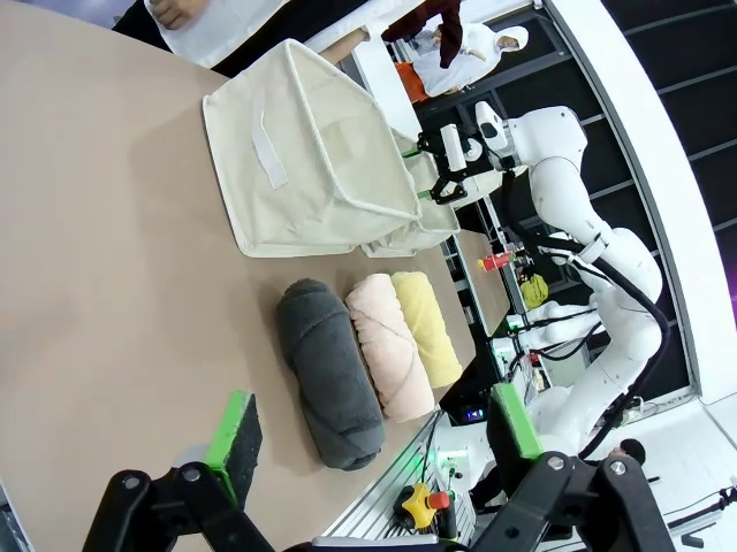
Are the camera and the dark grey towel seen at <328, 373> more than 22cm apart? -> yes
Pick the farther one: the point at <665, 138> or the table seen at <105, 265>. Use a full sentence. -> From the camera's viewpoint, the farther of the point at <665, 138> and the table seen at <105, 265> is the point at <665, 138>.
How far is the point at <399, 289> from where the picture was taken? [centimetres] Round it. Tell me briefly. -> The point at <399, 289> appears at a camera distance of 73cm.
From the table seen at <105, 265>, how far is the dark grey towel seen at <328, 373>? [centimetres] Round it. Use a full sentence. -> Measured point to point, the table seen at <105, 265> and the dark grey towel seen at <328, 373> are 24cm apart.
i need the depth for the point at <189, 190>
[centimetres] Round it. Tell me briefly. -> The point at <189, 190> lies at roughly 40cm from the camera.
Would you say the point at <700, 128> lies more than 240cm from where the camera is? -> yes
how far away is the point at <660, 22> from the camera in this shot
[centimetres] Round it. Tell me briefly. -> The point at <660, 22> appears at a camera distance of 328cm.
What's the camera's distance to the point at <99, 188>? [centimetres] Round it. Tell me briefly. -> The point at <99, 188> is at a depth of 30cm.
